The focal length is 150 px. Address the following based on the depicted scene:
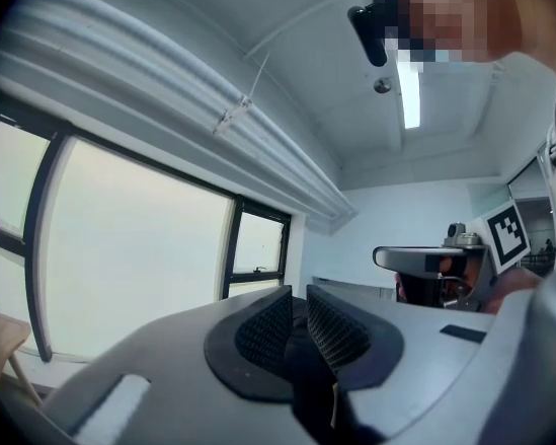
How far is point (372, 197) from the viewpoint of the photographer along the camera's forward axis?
95.12 inches

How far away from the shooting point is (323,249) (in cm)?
253.7

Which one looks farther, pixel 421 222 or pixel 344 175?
pixel 344 175

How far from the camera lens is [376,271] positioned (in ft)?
7.010

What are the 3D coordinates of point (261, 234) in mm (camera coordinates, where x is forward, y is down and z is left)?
(1918, 153, 204)

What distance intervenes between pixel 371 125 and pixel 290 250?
236.1 centimetres

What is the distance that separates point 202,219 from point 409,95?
93.25 inches

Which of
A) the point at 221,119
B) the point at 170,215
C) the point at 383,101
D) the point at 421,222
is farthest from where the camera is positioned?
the point at 421,222

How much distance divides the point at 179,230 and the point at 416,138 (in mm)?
3838

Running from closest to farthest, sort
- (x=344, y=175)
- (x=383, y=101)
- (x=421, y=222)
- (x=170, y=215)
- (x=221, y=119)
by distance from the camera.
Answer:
(x=221, y=119) → (x=170, y=215) → (x=383, y=101) → (x=421, y=222) → (x=344, y=175)

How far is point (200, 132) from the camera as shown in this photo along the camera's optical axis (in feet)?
3.360

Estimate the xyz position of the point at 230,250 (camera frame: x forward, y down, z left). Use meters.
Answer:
(1.534, 0.289, 0.484)

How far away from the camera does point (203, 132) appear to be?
1033mm

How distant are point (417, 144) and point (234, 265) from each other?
3609mm

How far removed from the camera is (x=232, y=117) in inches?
30.70

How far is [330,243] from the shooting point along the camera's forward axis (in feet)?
8.991

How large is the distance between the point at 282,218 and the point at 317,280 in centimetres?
115.1

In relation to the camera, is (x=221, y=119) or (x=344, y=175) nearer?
(x=221, y=119)

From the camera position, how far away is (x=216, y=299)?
144.1 cm

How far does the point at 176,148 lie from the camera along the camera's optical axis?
3.028ft

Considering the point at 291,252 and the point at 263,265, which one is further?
the point at 291,252

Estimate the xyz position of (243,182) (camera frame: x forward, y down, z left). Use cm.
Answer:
(138.1, -36.2, 32.3)

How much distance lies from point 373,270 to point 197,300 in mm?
2451
